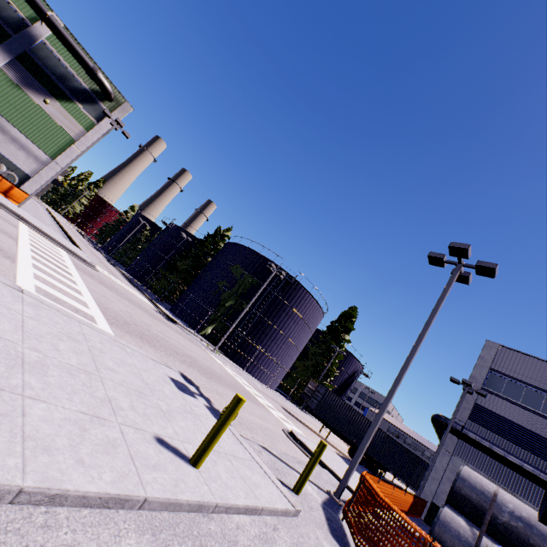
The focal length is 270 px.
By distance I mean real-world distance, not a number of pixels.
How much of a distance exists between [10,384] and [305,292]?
106ft

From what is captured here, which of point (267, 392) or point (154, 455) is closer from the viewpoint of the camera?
point (154, 455)

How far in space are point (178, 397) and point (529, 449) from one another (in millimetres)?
25693

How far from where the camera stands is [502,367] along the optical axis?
22.7 meters

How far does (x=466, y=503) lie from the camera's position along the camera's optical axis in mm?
10789

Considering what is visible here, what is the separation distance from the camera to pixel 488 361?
23203mm

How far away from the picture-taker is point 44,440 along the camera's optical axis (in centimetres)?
268

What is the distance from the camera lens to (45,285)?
332 inches

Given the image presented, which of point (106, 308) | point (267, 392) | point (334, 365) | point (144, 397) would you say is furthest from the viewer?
point (334, 365)

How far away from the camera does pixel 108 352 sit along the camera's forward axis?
6047 mm

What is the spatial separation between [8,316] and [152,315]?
52.7 ft

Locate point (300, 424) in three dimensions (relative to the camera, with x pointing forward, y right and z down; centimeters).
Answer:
(2250, 221, 1241)

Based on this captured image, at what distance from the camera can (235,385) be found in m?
16.8

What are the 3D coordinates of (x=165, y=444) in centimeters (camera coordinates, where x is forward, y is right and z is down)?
(421, -167, 263)

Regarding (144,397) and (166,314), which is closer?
(144,397)

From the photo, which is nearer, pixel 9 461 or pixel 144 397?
pixel 9 461

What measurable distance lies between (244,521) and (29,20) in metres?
38.9

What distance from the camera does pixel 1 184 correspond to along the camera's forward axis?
19.1 m

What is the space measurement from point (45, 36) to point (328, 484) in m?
39.8

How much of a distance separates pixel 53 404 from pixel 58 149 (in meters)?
33.7

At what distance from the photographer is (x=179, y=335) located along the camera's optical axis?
2000 cm

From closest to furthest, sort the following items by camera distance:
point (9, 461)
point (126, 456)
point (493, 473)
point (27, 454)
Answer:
point (9, 461), point (27, 454), point (126, 456), point (493, 473)

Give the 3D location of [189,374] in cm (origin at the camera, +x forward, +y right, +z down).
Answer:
(1092, -336, 404)
